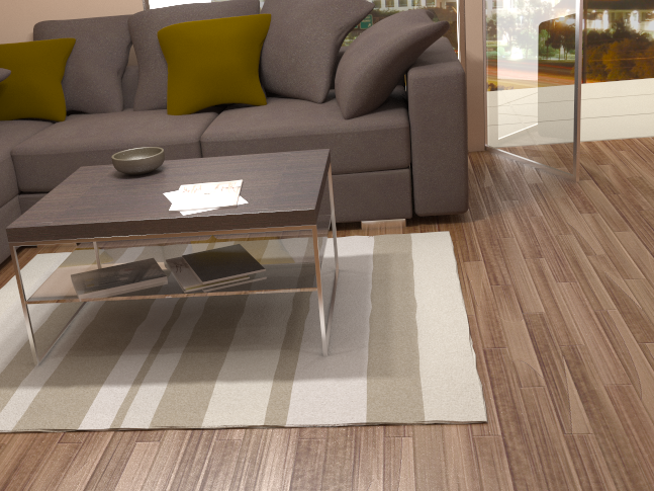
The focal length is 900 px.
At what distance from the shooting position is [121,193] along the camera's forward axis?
135 inches

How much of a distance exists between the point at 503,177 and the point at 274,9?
5.25 feet

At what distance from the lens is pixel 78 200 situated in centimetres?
338

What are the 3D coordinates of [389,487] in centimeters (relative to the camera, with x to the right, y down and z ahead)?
(17, 66, 245)

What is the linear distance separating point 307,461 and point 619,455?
86 cm

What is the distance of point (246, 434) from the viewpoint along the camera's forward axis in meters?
2.76

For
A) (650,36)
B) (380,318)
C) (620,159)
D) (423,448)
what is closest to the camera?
(423,448)

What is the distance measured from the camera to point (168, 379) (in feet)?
10.3

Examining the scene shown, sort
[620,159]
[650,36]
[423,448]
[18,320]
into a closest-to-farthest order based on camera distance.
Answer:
[423,448] < [18,320] < [620,159] < [650,36]

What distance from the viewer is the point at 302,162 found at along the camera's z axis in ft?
11.9

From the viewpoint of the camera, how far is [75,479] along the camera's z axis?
258 centimetres

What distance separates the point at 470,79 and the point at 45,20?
8.71 ft

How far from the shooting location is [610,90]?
723cm

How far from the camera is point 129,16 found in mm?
5212

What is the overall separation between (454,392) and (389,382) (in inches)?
8.7

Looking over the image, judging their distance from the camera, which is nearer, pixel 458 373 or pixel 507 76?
pixel 458 373

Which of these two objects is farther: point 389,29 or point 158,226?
point 389,29

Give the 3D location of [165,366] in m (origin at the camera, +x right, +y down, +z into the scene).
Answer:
(-0.59, 0.44, 3.22)

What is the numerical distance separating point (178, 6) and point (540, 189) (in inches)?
90.1

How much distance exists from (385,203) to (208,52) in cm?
130

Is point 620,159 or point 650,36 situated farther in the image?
point 650,36

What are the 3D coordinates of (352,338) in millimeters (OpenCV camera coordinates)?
(92, 345, 3338)

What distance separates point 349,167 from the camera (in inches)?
173
